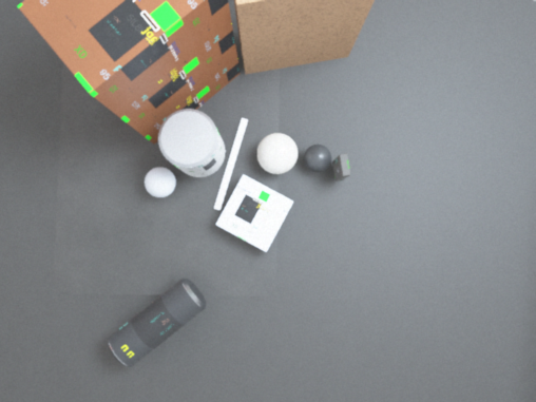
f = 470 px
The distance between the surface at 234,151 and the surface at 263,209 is 10.0cm.
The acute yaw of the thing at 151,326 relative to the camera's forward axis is 49°.
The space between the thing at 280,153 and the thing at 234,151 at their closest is 3.3cm.
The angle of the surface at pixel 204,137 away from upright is 90°.
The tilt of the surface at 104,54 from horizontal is 0°.
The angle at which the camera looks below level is 86°.
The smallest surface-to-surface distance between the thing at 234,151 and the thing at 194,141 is 0.7cm.
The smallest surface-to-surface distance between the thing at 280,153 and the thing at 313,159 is 1.0cm.
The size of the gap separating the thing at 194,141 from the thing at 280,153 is 4.8cm.
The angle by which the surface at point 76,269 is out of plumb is 90°.
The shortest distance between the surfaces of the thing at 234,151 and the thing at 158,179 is 6.2cm.
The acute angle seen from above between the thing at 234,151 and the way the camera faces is 14°.
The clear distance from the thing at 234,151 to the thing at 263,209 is 0.8cm.
